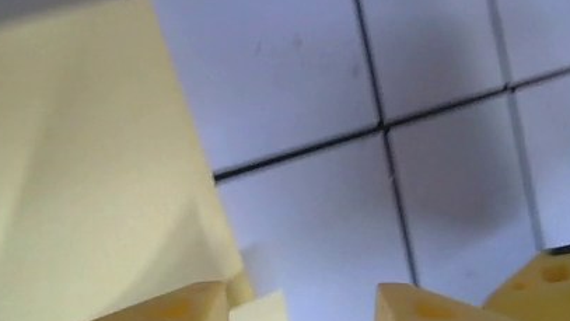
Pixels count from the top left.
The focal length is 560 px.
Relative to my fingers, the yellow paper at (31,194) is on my left.
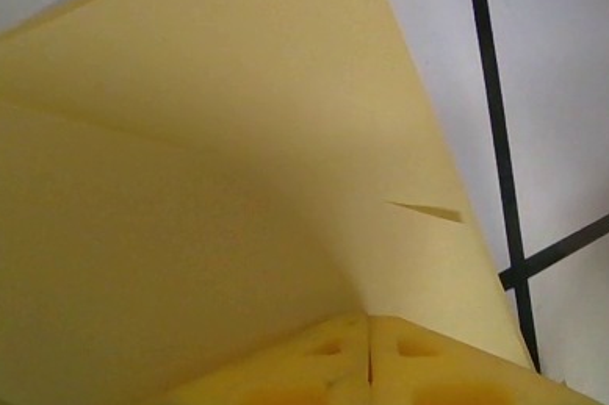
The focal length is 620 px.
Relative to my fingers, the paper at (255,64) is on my left.
